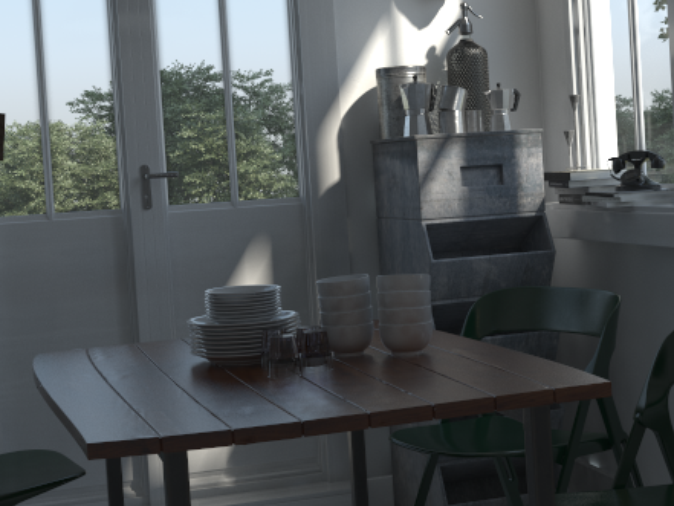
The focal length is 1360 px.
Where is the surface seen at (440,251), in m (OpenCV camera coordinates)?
(0.40, -0.01, 5.24)

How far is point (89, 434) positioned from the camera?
8.99 ft

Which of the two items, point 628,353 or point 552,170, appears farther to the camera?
point 552,170

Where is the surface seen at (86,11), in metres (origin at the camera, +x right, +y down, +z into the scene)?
(-0.98, -0.95, 5.35)

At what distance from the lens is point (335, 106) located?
18.2 ft

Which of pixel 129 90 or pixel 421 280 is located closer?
pixel 421 280

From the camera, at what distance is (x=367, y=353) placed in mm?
3628

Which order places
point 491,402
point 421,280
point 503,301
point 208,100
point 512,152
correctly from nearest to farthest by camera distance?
point 491,402
point 421,280
point 503,301
point 512,152
point 208,100

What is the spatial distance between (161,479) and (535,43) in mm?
2384

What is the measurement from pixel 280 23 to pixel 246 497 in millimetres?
1913

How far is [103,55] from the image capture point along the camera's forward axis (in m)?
5.38

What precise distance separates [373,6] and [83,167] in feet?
4.41

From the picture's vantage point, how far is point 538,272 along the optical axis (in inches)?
200

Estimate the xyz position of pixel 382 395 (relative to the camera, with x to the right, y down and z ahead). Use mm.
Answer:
(101, 308, 2955)

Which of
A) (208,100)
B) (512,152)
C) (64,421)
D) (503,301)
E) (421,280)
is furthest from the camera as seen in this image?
(208,100)

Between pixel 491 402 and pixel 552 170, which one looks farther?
pixel 552 170

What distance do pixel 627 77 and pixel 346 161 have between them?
120 centimetres

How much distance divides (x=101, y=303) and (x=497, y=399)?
113 inches

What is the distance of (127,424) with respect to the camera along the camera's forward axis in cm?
284

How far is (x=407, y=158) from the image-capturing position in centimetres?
509

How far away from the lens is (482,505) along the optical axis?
502 cm

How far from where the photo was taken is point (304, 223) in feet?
18.3

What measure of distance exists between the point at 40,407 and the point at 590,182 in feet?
7.50
